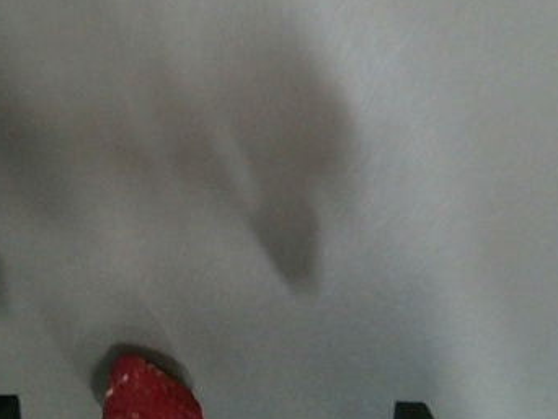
Query: From this vantage point, how far off is point (446, 66) in m?
Result: Looks like 0.166 m.
Query: Point (64, 263) — depth in m?
Result: Roughly 0.172 m.
Query: Estimate, in the real 3D scene, the distance from point (314, 202) to point (446, 66). Measure in m.
Result: I'd say 0.050 m.
Query: Point (260, 256): less than 0.078 m from camera? Reply YES or NO.
Result: NO
